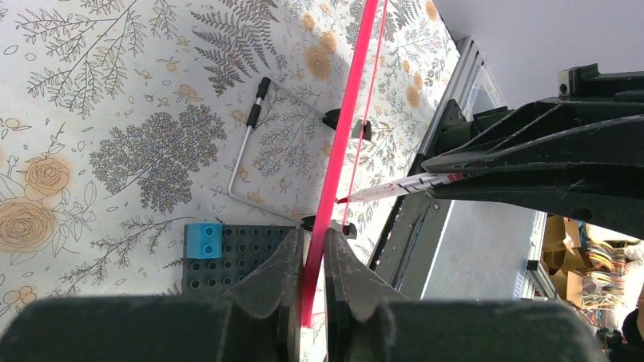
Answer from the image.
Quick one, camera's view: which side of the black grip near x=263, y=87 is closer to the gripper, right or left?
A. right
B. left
A.
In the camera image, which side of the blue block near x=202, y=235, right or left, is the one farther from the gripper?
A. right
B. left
B.
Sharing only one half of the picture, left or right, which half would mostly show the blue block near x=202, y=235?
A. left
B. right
A.
